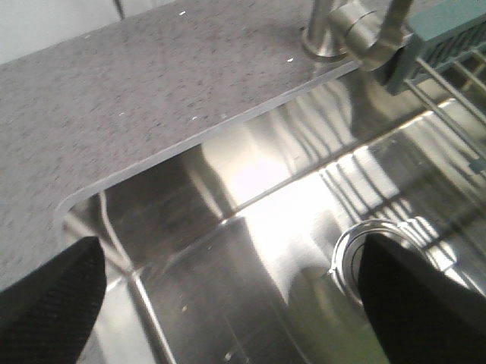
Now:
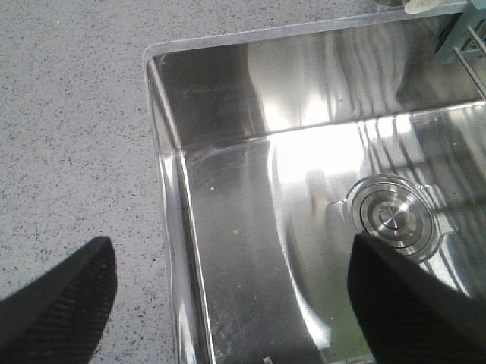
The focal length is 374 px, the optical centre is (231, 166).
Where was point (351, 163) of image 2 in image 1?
[327, 218]
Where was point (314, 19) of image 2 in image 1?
[255, 102]
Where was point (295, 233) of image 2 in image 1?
[297, 330]
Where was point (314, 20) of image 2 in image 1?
[254, 104]
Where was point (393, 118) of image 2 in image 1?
[352, 154]
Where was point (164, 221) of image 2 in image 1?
out of view
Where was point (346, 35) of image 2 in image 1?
[290, 105]
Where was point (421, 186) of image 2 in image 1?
[405, 222]
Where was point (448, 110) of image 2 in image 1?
[401, 129]
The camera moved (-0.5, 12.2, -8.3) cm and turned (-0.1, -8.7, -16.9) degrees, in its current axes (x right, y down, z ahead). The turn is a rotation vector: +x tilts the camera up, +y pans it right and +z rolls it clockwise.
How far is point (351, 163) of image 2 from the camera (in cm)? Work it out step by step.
In image 1: (327, 218)
Lens distortion: small
With the camera's turn undone = (327, 218) rotated by (0.1, 8.7, 16.9) degrees = (369, 255)
Parallax in y = 255 − 163 = 92 px
Pixels from centre = 255 − 166 = 89 px
Depth = (focal length × move down − pixels from centre × move ahead) ÷ parallax = (374 × 12.2 − 89 × (-8.3)) ÷ 92 = (4562.8 − (-738.7)) ÷ 92 = 5301.5 ÷ 92 = 57.6 cm
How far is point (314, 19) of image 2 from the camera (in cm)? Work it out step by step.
In image 1: (255, 102)
Lens distortion: small
With the camera's turn undone = (255, 102) rotated by (0.1, 8.7, 16.9) degrees = (331, 118)
Parallax in y = 118 − 19 = 99 px
Pixels from centre = 118 − 166 = -48 px
Depth = (focal length × move down − pixels from centre × move ahead) ÷ parallax = (374 × 12.2 − (-48) × (-8.3)) ÷ 99 = (4562.8 − 398.4) ÷ 99 = 4164.4 ÷ 99 = 42.1 cm
